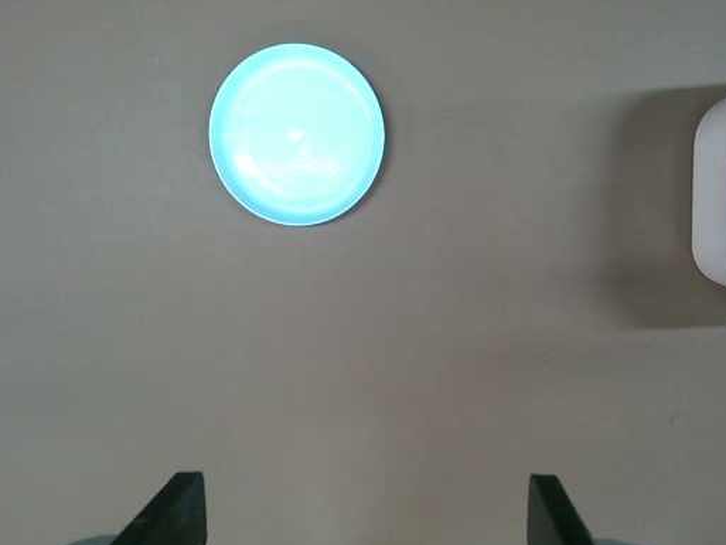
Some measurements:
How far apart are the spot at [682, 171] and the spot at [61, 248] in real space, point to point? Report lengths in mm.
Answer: 691 millimeters.
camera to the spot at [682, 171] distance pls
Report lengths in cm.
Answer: 56.9 centimeters.
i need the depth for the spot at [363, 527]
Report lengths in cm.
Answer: 65.1 centimeters.
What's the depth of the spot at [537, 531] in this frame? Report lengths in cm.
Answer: 13.5 centimeters.
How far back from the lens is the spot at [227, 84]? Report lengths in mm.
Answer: 587 millimeters.
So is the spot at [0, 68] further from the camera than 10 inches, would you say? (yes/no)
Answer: Yes.
